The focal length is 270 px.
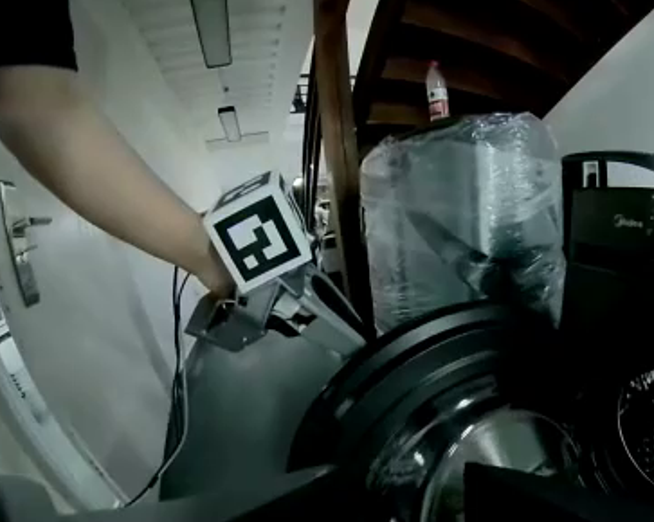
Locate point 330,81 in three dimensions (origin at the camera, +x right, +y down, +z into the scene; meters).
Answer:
(-0.026, -0.946, 1.411)

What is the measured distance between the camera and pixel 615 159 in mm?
745

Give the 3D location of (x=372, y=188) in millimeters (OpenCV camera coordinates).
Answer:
(157, -273, 1021)

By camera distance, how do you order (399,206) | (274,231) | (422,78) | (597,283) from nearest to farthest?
(274,231) < (597,283) < (399,206) < (422,78)

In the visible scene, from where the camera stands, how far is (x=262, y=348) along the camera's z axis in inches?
80.81

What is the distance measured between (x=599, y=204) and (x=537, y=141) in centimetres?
49.5

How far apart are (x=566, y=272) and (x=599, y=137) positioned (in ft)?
5.122

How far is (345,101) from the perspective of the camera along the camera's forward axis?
56.40 inches

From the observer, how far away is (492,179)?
25.17 inches

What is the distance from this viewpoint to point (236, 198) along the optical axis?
22.0cm

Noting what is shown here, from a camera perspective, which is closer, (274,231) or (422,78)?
(274,231)

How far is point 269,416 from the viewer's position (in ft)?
4.169

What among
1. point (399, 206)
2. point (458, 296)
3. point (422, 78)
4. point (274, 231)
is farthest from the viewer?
point (422, 78)

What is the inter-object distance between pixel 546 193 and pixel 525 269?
24.6 centimetres

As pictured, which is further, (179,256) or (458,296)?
(458,296)

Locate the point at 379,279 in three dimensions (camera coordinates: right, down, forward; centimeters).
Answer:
(20.7, 7.3, 109.4)

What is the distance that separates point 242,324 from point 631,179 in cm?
142.2

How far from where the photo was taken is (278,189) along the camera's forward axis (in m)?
0.214

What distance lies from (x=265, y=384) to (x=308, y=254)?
158.5 cm

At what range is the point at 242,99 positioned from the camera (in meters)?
3.397

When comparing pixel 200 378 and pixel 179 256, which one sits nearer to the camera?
pixel 179 256

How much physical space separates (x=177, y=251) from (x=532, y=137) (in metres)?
0.882

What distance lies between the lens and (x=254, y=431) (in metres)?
1.178
